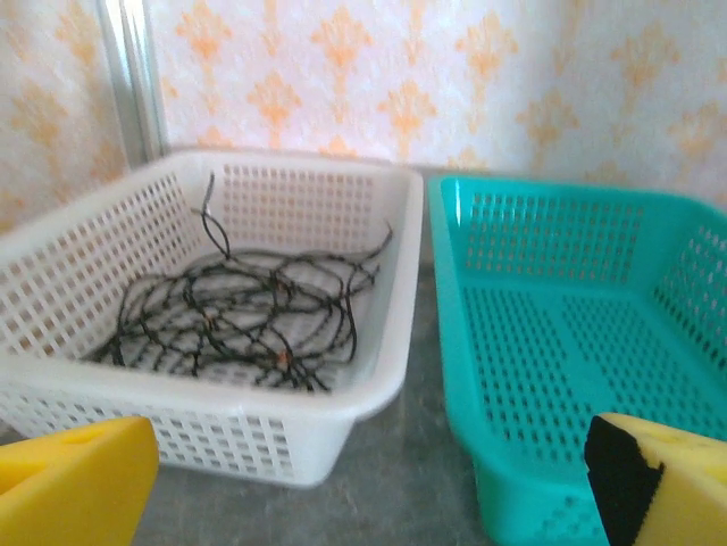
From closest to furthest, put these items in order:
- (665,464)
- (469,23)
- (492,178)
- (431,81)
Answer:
(665,464)
(469,23)
(431,81)
(492,178)

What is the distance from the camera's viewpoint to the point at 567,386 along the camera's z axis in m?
0.335

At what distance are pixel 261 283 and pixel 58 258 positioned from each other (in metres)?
0.165

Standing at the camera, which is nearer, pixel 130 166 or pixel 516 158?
pixel 516 158

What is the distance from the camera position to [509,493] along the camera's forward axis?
0.616 feet

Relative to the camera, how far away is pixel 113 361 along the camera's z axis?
1.050ft

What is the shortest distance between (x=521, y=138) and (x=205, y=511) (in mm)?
429

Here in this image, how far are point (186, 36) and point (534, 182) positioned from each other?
38.5 centimetres

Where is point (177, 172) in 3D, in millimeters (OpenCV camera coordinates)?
(-184, -104, 454)

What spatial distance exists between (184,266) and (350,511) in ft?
0.989

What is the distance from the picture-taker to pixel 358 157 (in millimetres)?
494

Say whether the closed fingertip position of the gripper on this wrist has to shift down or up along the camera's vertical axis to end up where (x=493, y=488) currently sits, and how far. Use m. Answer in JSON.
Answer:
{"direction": "down", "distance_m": 0.062}

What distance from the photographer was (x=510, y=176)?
0.478m

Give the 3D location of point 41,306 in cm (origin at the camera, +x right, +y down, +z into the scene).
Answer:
(-21.4, 2.2, 29.9)

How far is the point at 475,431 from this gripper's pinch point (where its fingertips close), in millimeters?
87

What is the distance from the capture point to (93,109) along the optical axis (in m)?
0.440

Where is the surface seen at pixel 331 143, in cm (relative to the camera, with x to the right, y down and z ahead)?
(-3.0, -14.3, 49.2)

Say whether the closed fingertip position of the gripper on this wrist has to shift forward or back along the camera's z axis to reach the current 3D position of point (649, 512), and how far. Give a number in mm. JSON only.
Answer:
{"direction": "back", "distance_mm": 21}

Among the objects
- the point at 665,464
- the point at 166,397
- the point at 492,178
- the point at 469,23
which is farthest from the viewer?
the point at 492,178

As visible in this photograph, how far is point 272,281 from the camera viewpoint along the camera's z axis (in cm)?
42.4

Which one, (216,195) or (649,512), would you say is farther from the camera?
(216,195)

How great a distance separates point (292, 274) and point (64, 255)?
19.5 cm

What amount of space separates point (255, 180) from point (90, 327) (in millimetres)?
223

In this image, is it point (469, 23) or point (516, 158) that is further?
point (516, 158)

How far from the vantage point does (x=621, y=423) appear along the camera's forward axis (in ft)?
0.268

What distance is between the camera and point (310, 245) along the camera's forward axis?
491 mm

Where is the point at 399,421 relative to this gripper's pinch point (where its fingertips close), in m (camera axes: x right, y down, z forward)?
(0.027, 0.065, 0.209)
